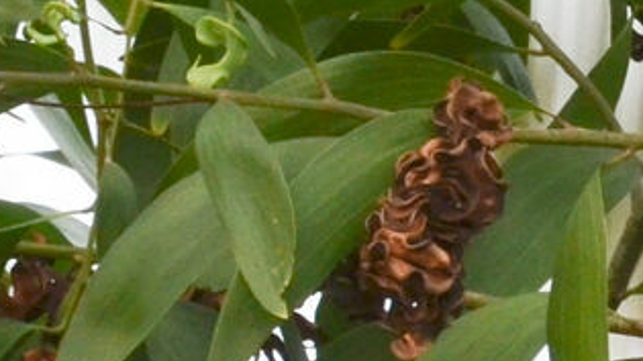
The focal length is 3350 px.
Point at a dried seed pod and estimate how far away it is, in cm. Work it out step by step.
Position in the image: (433, 219)
Edge pixels: (394, 353), (480, 88)
Size in pixels = sqrt((480 - 394)^2 + (353 - 88)^2) = 279 px
True size ≈ 10.7 cm
Distance = focal length * true size / size in pixels = 3350 * 10.7 / 279 = 128.5 cm
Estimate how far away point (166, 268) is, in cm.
132.2
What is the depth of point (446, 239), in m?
1.284
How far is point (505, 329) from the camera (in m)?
1.318
